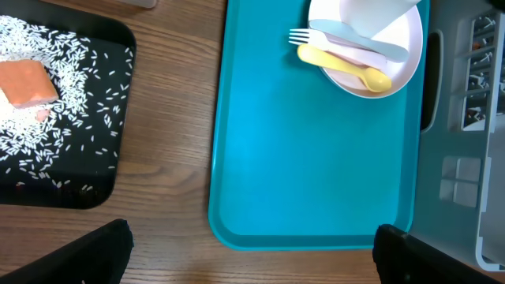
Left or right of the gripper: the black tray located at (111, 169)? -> Confirmed: left.
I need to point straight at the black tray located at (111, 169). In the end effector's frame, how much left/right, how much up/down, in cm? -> You'd move 15.6 centimeters to the left and 7.8 centimeters down.
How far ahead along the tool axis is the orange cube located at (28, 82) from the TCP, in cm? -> That'd be 17.0 centimeters.
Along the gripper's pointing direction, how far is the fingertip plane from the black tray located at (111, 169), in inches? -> The black tray located at (111, 169): 6.6 inches.
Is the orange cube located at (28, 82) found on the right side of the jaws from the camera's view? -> No.
